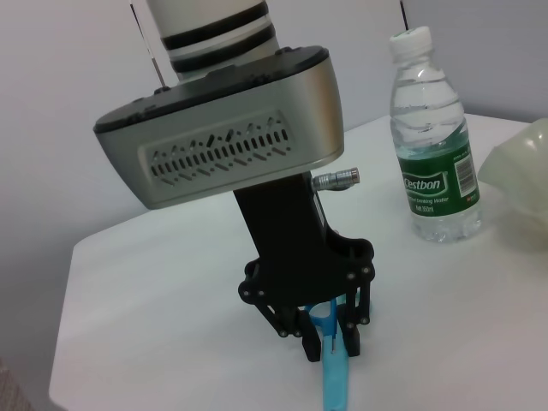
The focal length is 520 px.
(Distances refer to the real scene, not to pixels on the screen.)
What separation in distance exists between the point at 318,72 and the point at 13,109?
64.0 centimetres

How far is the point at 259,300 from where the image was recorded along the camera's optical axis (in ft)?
1.052

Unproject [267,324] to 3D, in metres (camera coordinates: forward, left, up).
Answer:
(0.424, 0.010, -0.096)

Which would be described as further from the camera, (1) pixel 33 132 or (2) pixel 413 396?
(1) pixel 33 132

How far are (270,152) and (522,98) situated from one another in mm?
550

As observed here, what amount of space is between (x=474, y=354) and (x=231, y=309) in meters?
0.213

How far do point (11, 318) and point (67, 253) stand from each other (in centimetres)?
13.3

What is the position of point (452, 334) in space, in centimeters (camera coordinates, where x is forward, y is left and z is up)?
(34.6, -11.5, -8.5)

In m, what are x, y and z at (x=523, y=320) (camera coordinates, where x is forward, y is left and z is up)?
(0.338, -0.157, -0.074)

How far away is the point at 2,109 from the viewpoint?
0.719 metres

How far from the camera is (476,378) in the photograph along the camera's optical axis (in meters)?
0.307

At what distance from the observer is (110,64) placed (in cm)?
74.3

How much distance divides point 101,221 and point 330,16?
0.477 metres

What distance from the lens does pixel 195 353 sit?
41.8 centimetres

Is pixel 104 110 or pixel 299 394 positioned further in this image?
pixel 104 110

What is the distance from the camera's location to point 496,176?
1.399ft

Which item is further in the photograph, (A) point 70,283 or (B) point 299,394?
(A) point 70,283

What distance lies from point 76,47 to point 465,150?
1.819ft

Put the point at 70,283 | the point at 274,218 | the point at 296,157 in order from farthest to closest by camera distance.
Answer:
the point at 70,283, the point at 274,218, the point at 296,157

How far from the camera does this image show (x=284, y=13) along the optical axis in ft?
2.597

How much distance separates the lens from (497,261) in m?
0.405

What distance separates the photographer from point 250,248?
1.861 feet

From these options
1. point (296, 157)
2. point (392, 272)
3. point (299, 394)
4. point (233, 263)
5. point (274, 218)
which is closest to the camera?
point (296, 157)
